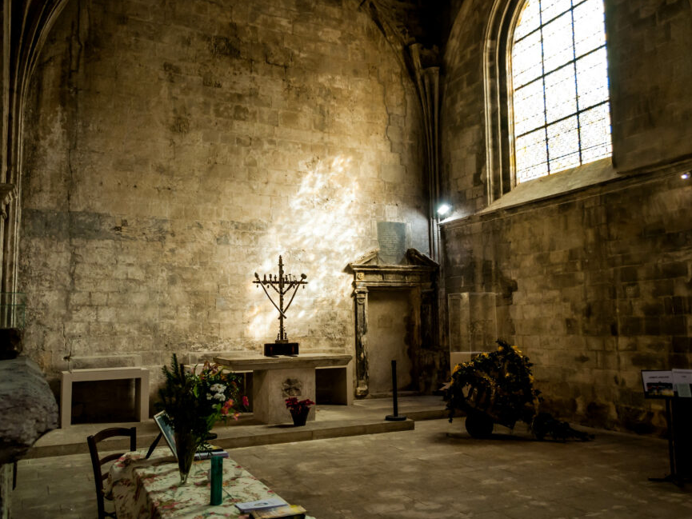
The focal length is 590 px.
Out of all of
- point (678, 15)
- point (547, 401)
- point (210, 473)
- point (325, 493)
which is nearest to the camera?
point (210, 473)

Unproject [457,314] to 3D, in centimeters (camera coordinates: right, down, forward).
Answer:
(199, 99, 1063)

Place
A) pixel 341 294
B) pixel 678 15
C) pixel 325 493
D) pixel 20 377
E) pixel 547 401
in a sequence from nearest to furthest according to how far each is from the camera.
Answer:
pixel 20 377
pixel 325 493
pixel 678 15
pixel 547 401
pixel 341 294

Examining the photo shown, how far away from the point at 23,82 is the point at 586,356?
29.2 ft

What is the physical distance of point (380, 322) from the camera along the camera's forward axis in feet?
37.2

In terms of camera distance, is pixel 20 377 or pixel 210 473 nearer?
pixel 20 377

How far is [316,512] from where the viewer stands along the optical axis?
14.6ft

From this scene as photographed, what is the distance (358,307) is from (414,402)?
1967 mm

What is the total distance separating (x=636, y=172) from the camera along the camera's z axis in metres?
7.78

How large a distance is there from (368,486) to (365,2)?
945 cm

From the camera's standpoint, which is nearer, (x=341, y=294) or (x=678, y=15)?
(x=678, y=15)

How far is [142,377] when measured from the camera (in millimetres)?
8252

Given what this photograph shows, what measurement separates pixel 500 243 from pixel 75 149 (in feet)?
22.7

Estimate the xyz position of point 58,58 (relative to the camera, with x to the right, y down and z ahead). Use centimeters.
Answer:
(-440, -307, 893)

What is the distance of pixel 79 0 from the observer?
9.12 meters

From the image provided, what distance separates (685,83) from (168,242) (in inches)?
296

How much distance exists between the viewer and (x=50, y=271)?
8.56 metres

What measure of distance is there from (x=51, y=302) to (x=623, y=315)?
7954mm

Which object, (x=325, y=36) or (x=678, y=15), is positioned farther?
(x=325, y=36)

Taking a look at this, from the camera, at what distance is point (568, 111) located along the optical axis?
947 cm

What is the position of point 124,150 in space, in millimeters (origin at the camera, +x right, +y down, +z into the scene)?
(-3491, -1713, 9210)

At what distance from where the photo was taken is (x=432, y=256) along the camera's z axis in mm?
11630

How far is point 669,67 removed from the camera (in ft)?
24.8
